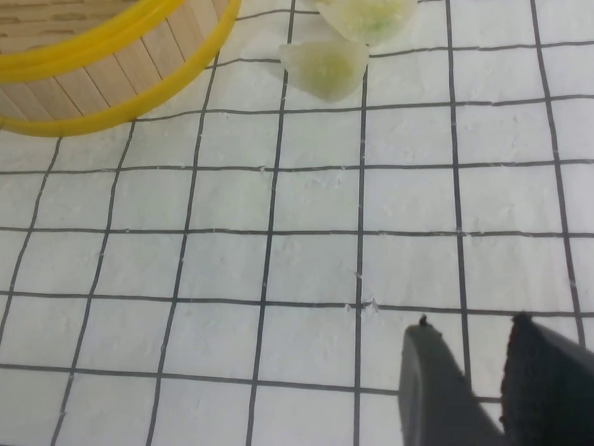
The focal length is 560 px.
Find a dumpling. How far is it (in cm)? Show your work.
Position in the image: (324, 65)
Endpoints: (287, 71), (364, 71)
Span in the image = 364 - 287 = 77 px
True span ~ 4.7 cm
Depth = focal length * true span / span in the image = 560 * 4.7 / 77 = 34.2 cm
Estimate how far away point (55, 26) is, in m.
0.372
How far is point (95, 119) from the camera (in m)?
0.352
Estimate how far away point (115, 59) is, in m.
0.318
